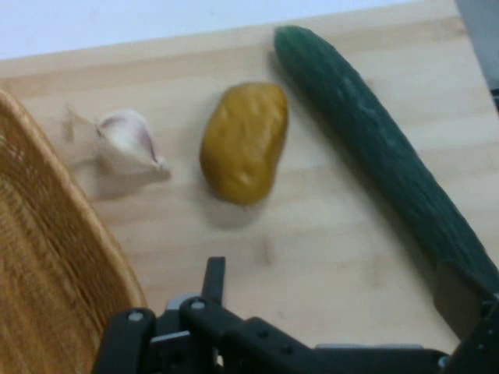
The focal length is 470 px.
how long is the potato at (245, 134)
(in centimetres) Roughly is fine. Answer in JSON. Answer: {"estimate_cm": 9}
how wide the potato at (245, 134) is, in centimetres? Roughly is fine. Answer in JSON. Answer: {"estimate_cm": 6}
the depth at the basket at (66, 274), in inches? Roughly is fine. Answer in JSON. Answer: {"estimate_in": 13}
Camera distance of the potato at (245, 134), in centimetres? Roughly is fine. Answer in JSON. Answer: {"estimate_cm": 32}
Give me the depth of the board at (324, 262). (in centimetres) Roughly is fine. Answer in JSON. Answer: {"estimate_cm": 34}
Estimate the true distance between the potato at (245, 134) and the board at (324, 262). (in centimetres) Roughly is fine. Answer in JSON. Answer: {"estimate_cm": 11}
